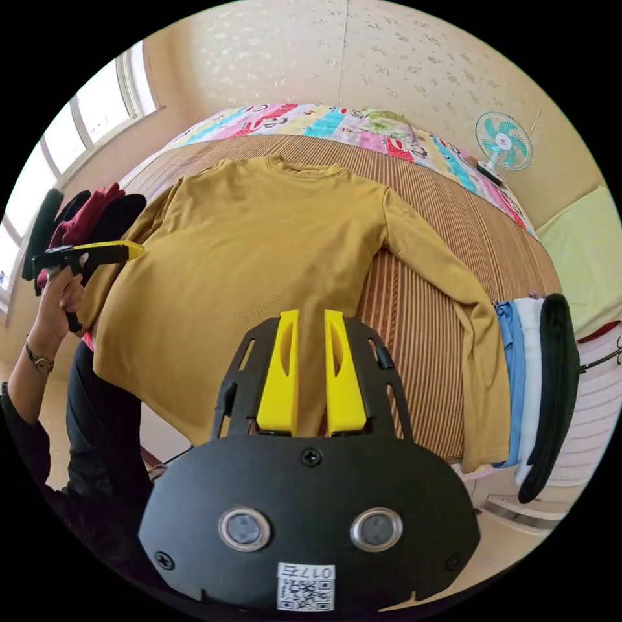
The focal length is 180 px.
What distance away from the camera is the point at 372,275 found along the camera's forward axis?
343 millimetres

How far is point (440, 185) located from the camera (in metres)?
0.515

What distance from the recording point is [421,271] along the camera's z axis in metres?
0.336

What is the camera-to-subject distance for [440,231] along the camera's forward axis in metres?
0.413

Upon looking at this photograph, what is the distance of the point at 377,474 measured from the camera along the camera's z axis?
0.127 ft

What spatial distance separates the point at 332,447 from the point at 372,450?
0.49 inches

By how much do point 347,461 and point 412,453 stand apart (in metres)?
0.022

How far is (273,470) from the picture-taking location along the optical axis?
4.1 cm

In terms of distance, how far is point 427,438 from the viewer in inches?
9.58

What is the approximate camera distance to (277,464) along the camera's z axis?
0.042m

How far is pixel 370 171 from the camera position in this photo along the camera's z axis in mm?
502

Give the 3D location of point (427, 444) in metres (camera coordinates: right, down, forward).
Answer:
(0.209, 0.228, 0.238)

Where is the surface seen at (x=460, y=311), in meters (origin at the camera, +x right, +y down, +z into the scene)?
(0.320, -0.013, 0.309)

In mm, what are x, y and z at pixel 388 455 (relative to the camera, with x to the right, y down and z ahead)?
(24, 42, 43)
